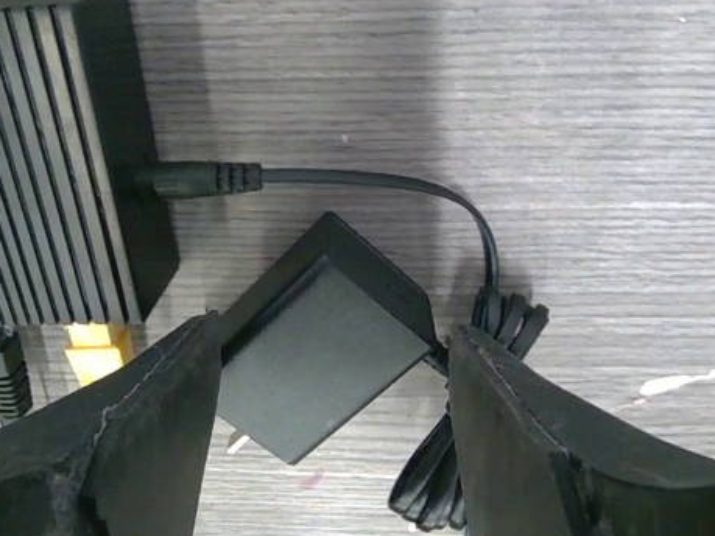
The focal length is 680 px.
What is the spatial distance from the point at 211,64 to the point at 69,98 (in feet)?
0.113

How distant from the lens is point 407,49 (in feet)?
0.472

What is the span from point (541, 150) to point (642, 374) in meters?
0.072

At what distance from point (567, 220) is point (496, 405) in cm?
7.0

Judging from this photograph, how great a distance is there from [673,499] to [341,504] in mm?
168

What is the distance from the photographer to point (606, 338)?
178 mm

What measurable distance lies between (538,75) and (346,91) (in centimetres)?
4.2

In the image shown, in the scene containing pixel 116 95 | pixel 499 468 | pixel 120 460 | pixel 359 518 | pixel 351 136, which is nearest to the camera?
pixel 120 460

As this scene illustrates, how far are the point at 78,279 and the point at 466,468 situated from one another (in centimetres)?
8.9

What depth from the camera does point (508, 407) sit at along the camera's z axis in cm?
9.9

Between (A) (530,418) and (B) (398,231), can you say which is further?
(B) (398,231)

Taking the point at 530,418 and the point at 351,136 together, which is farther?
the point at 351,136

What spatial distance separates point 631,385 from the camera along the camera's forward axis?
185mm

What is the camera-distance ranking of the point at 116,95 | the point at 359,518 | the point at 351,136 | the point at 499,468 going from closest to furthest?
the point at 499,468
the point at 116,95
the point at 351,136
the point at 359,518

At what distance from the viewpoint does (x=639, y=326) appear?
0.577 feet

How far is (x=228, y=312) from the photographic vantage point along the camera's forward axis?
16.3 centimetres

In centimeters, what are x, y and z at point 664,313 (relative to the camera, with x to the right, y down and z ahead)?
(7.9, 1.2, 17.4)

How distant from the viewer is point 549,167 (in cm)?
15.6

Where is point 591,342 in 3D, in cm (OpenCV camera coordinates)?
(6.1, 1.9, 17.8)

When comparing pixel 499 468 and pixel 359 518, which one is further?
pixel 359 518

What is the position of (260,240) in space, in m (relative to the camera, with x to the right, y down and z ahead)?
(-0.024, -0.007, 0.165)

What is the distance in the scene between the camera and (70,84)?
0.401 feet

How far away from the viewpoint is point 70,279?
13.9 cm
